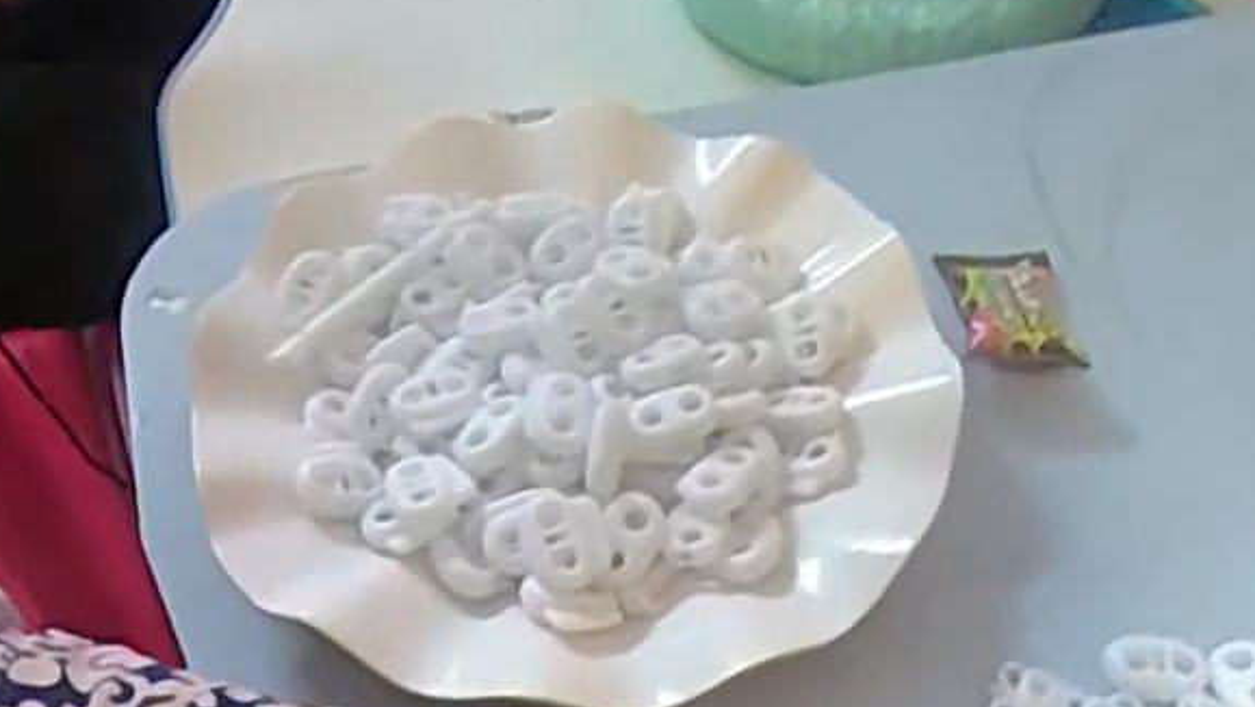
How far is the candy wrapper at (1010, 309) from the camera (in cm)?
37.0
